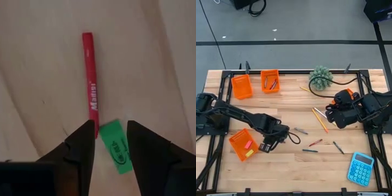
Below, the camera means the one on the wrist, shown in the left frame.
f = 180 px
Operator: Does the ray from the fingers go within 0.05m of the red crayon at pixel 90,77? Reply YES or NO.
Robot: YES
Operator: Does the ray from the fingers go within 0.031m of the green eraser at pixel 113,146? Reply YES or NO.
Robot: NO
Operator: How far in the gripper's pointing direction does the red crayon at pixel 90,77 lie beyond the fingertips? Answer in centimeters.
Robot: 4.6cm from the fingertips.
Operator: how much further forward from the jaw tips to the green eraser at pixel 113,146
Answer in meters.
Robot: About 0.042m along the axis.
